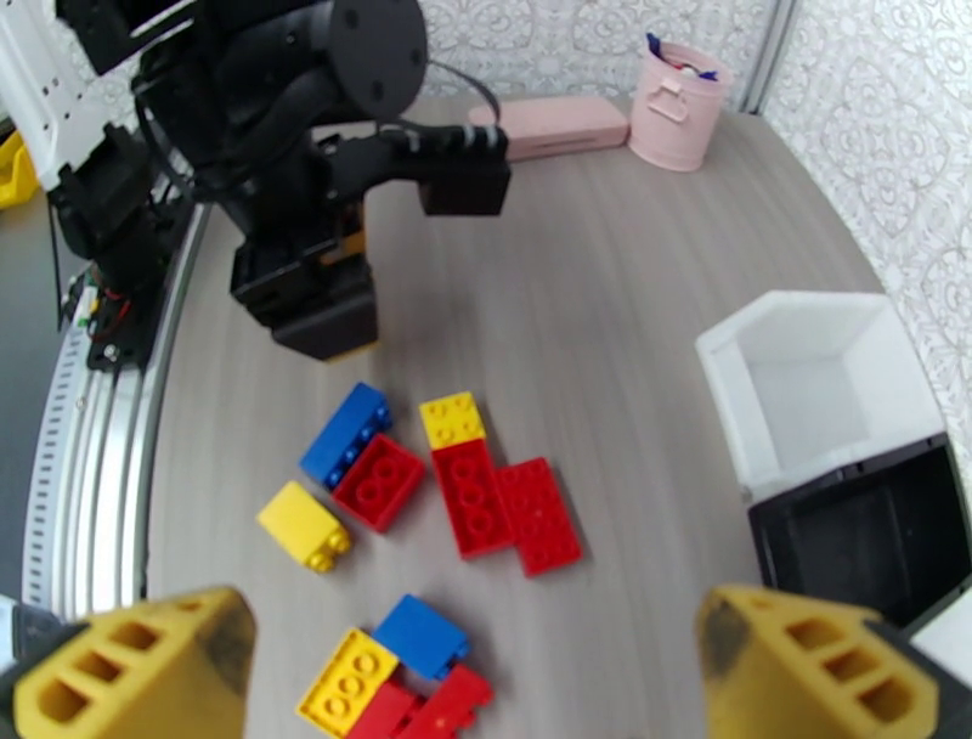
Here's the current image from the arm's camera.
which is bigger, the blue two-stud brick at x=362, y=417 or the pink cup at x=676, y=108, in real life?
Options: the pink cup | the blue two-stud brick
the pink cup
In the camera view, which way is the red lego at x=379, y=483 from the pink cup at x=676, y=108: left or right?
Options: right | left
left
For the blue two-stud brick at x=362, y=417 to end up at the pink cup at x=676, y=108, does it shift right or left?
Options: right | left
right
